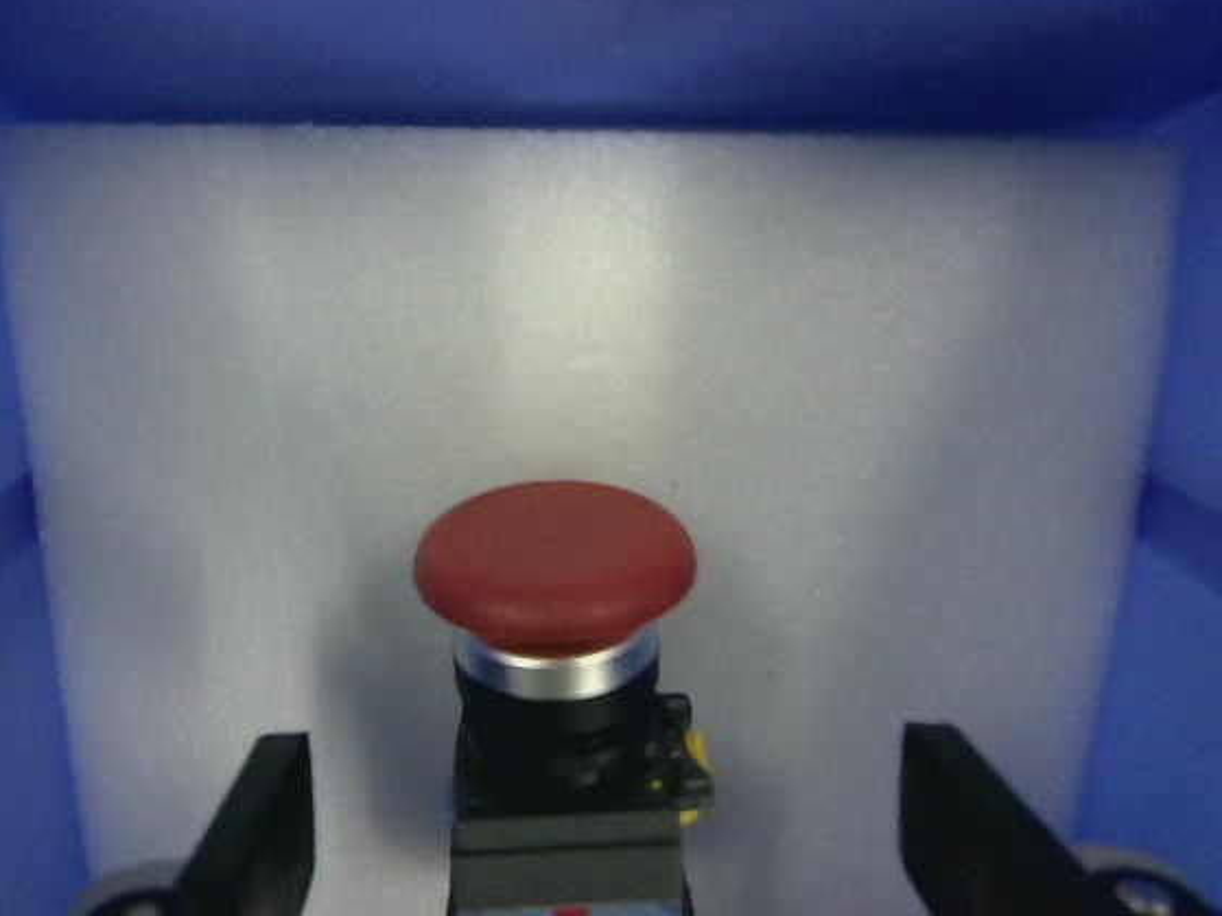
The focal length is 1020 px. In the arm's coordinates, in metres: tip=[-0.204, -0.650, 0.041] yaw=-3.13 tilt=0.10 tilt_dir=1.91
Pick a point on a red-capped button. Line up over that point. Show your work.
Red-capped button: pixel (545, 567)
Going straight down, the gripper lands at: (601, 757)
Gap right in the picture ~ -0.009 m
Gap up in the picture ~ 0.039 m
Picture right, in the arm's axes = (cos(yaw), sin(yaw)) = (cos(-3.13), sin(-3.13)) = (-1.000, -0.012)
Picture up, in the arm's axes = (-sin(yaw), cos(yaw)) = (0.012, -1.000)
Move = gap right * picture right + gap up * picture up = -0.009 * (-1.000, -0.012) + 0.039 * (0.012, -1.000) = (0.009, -0.039) m
Goal = tip + move = (-0.204, -0.650) + (0.009, -0.039) = (-0.195, -0.689) m
Length of the move = sqrt(0.009**2 + (-0.039)**2) = 0.040 m
Lined up already (within 0.02 m)? 0.040 >= 0.02, so no
